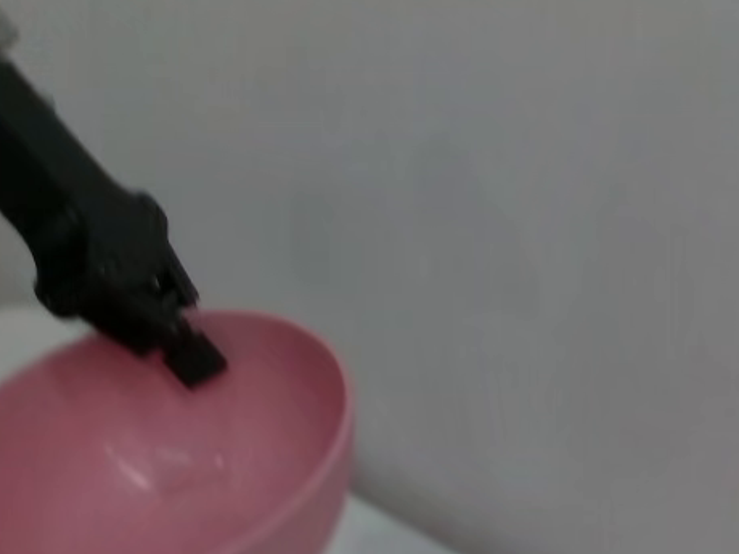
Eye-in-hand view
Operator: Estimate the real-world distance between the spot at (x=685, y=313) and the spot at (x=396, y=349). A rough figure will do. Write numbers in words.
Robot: Twenty centimetres.
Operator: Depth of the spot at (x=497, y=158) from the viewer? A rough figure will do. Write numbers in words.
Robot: Fifty-one centimetres.
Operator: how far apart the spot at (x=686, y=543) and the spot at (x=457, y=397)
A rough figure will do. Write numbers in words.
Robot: Sixteen centimetres.
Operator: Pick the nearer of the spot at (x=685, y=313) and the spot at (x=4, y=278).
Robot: The spot at (x=685, y=313).
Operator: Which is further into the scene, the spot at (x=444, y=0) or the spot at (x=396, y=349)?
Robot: The spot at (x=396, y=349).
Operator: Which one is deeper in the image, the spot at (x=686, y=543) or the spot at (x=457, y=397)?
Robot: The spot at (x=457, y=397).
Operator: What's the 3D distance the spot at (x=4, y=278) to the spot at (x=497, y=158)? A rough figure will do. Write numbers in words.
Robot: Fifty-seven centimetres.
